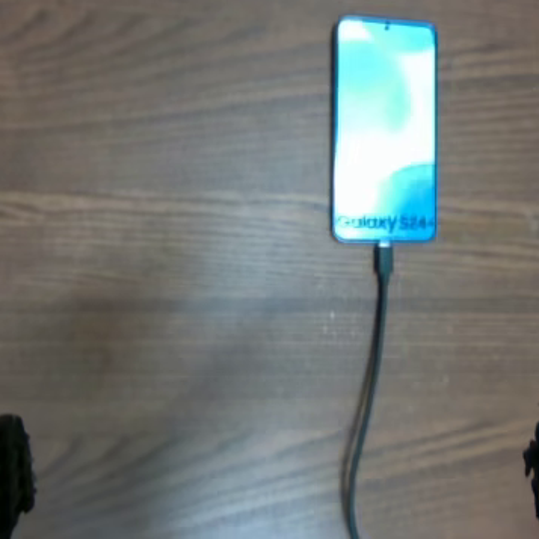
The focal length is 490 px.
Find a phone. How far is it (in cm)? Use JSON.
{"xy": [384, 61], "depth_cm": 34.6}
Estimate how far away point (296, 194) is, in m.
0.344
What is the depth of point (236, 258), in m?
0.337
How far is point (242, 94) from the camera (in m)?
0.339
